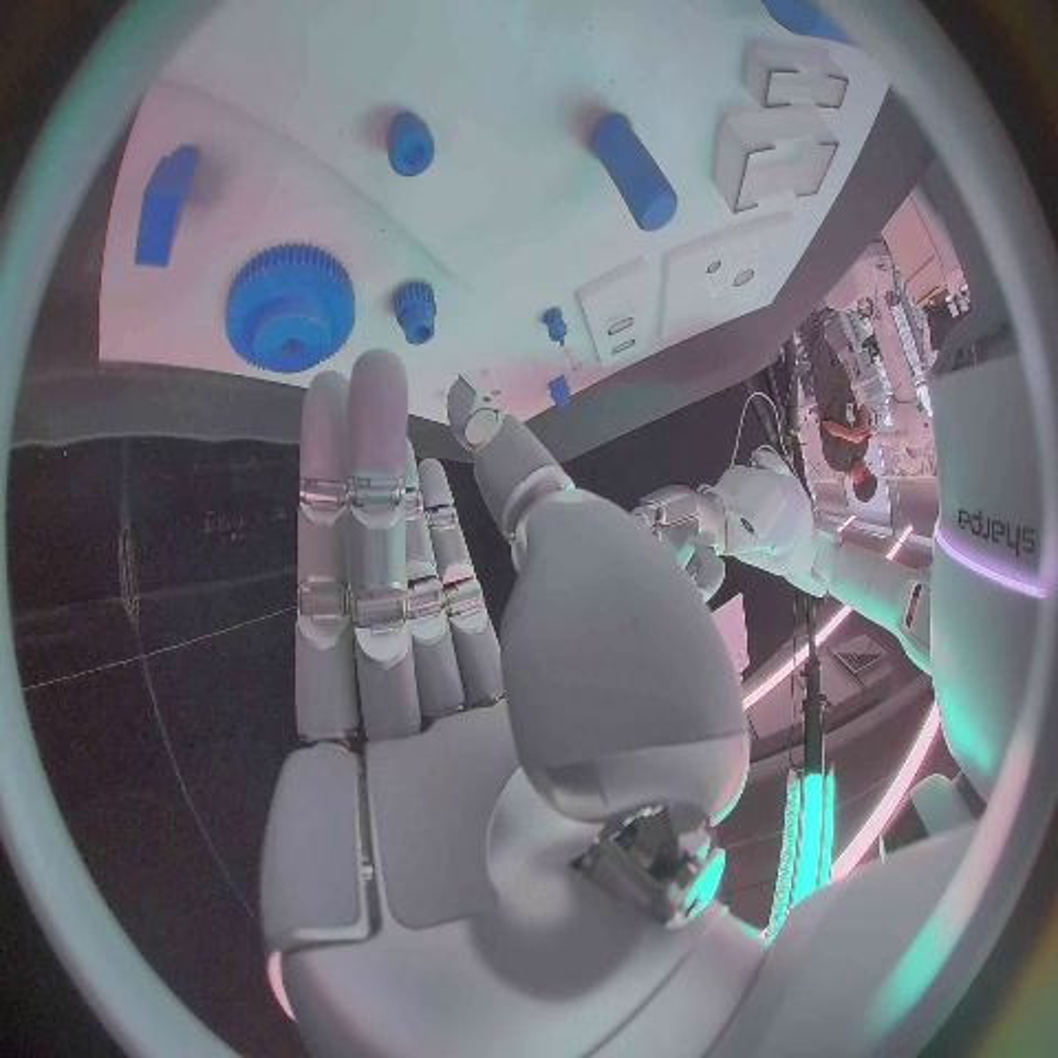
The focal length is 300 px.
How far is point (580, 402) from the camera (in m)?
0.398
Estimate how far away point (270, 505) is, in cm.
51.8
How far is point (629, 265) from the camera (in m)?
0.162
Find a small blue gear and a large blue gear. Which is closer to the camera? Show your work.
Small blue gear: pixel (415, 309), depth ≈ 12.9 cm
Large blue gear: pixel (287, 305), depth ≈ 8.8 cm
Depths: 8.8 < 12.9
Answer: large blue gear
